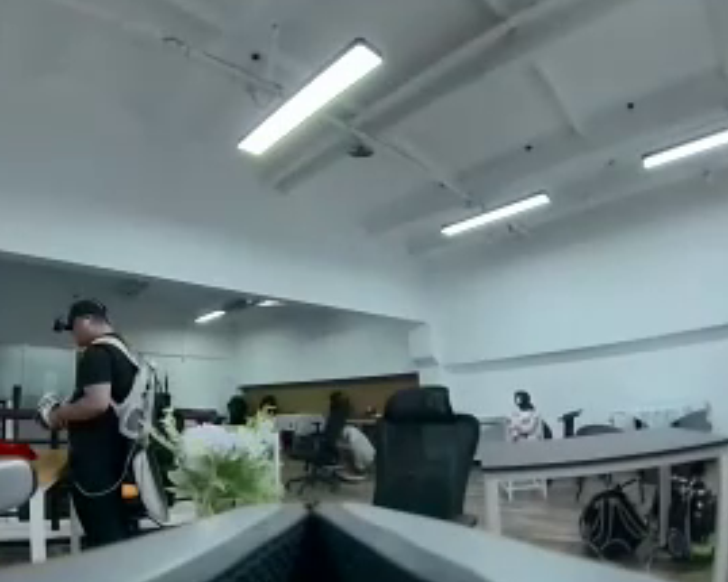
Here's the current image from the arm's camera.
The depth of the surface at x=182, y=82 is 2.93 m.
Of the surface at x=623, y=112 and the surface at x=112, y=247, the more distant from the viewpoint is the surface at x=623, y=112.
The surface at x=198, y=98 has a depth from the camera of 3.13 m.
The range from the camera to the surface at x=401, y=475 is 1.72 m.
Measured from the camera, the farther of the surface at x=464, y=426 and the surface at x=512, y=228 is the surface at x=512, y=228.
